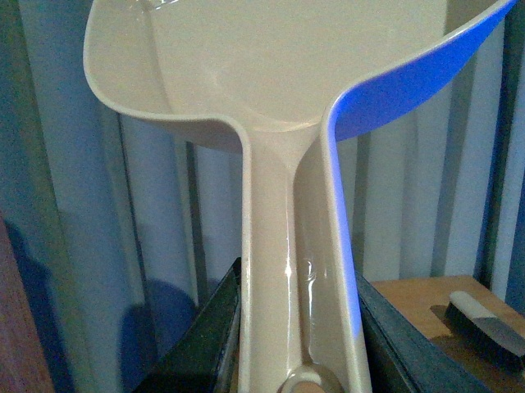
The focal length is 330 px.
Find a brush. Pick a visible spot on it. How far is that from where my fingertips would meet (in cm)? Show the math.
Where the fingertips would meet: pixel (290, 269), depth: about 10.2 cm
Brush: pixel (498, 343), depth: about 46.2 cm
Forward = object depth - fingertip depth = 46.2 - 10.2 = 36.0 cm
Right of the fingertips: about 32.8 cm
Down from the fingertips: about 18.2 cm
Total distance = sqrt(forward^2 + right^2 + down^2) = sqrt(36.0^2 + 32.8^2 + 18.2^2) = 52.0 cm
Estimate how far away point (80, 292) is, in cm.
63.3
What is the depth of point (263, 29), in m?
0.195
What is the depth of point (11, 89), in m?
0.542
